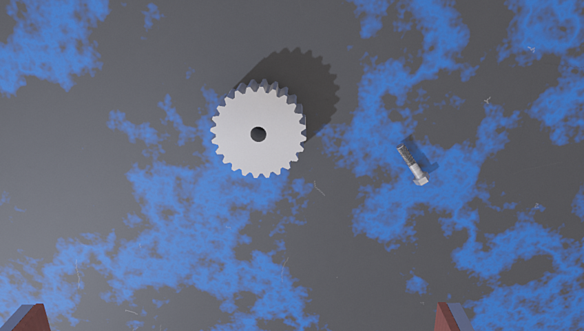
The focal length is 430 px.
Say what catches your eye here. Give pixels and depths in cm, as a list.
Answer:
- bolt (413,165): 23.6 cm
- gear (255,142): 21.8 cm

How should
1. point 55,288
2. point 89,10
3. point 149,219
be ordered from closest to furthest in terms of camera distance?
1. point 89,10
2. point 149,219
3. point 55,288

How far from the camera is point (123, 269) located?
0.900 feet

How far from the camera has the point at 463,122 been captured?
23.2 centimetres

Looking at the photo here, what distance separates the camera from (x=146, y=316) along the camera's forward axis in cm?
28.9

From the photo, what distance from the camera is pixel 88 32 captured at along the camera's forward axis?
219mm

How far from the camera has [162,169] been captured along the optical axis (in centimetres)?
24.7

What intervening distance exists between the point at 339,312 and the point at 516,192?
134 millimetres

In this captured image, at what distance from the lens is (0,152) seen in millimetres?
245

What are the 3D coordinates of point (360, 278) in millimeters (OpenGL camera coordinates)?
(44, -72, -273)

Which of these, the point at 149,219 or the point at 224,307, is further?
the point at 224,307

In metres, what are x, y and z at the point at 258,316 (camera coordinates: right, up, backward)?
(-0.022, -0.101, -0.287)

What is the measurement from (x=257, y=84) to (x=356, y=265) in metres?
0.128

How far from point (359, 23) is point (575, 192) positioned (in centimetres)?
15.9

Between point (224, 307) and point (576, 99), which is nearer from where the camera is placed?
point (576, 99)

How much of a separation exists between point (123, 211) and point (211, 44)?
0.377 feet

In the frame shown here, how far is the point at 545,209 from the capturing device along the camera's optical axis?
9.90 inches

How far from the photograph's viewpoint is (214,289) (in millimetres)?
279
